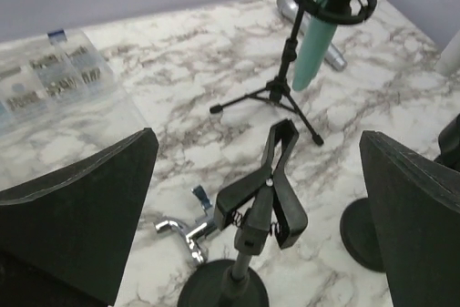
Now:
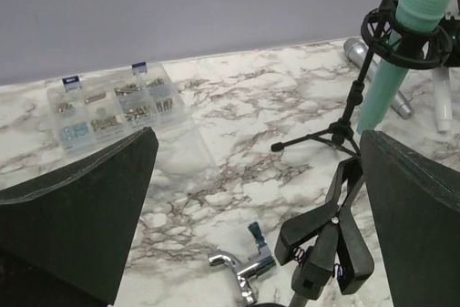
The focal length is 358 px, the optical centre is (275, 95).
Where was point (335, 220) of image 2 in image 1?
[270, 183]
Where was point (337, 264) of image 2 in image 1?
[274, 223]
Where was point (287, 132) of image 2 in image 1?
[225, 93]
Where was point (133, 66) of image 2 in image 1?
[49, 34]
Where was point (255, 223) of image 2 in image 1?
[199, 187]
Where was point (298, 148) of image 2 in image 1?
[237, 108]
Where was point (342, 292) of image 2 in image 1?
[281, 247]
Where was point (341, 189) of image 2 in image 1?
[274, 151]
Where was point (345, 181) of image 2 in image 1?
[278, 143]
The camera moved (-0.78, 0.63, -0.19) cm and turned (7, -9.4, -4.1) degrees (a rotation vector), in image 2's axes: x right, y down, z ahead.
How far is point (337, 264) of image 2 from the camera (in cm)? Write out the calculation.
In image 1: (274, 223)
Lens distortion: small
Corrected for the turn = (274, 223) rotated by (-7, 9.4, 4.1) degrees = (323, 278)
Parallax in x = 323 - 337 = -14 px
Pixels from centre = 323 - 275 = 48 px
Depth = (focal length * move right - pixels from centre * move ahead) / parallax = (358 * (-0.78) - 48 * (-0.19)) / (-14) = (-279.24 - (-9.12)) / (-14) = -270.12 / (-14) = 19.3 cm
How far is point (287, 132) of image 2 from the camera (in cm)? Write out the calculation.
In image 1: (225, 93)
Lens distortion: small
Corrected for the turn = (225, 93) rotated by (-7, 9.4, 4.1) degrees = (283, 135)
Parallax in x = 283 - 287 = -4 px, too small to triangulate
Depth by eye: about 65.5 cm
